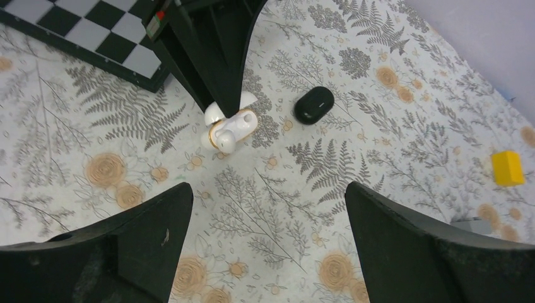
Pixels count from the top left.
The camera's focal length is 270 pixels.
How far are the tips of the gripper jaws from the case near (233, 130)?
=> Approx. 98 mm.
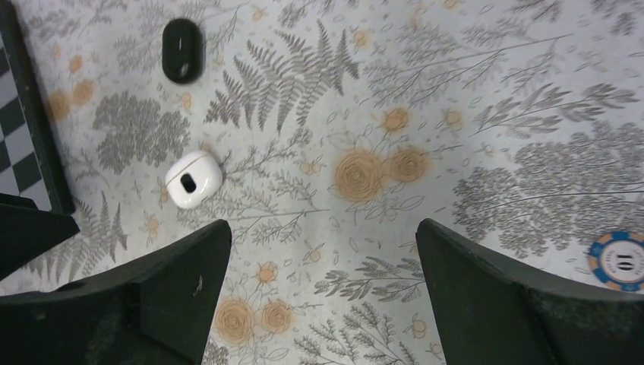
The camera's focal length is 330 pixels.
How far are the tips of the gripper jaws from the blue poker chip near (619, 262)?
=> Approx. 218 mm.
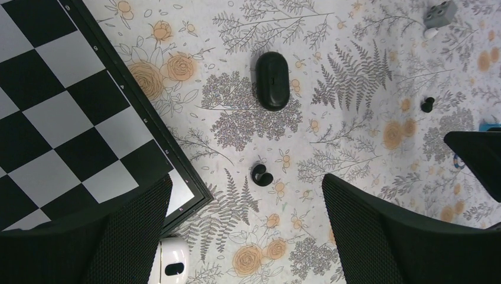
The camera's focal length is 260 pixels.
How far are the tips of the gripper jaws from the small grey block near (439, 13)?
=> Approx. 443 mm.
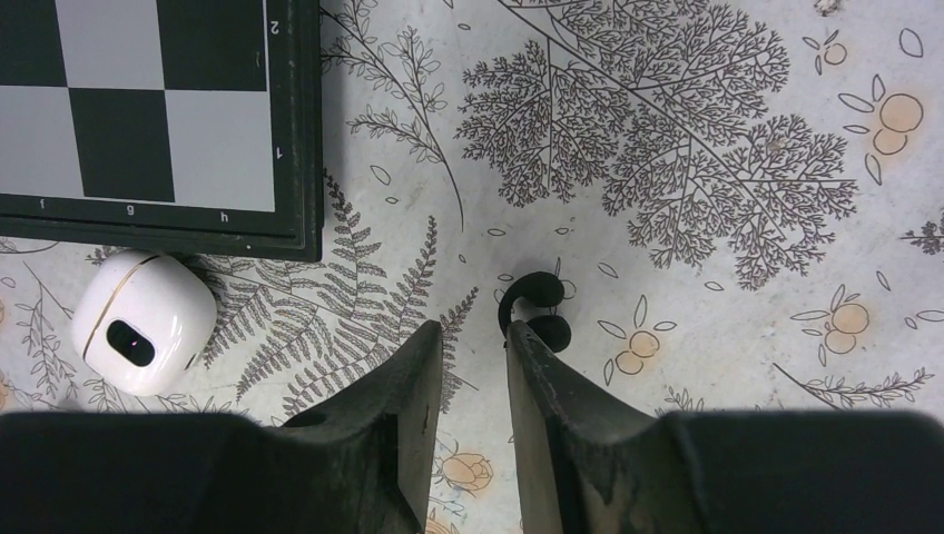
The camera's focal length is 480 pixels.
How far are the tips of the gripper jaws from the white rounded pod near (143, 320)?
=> Approx. 116 mm.
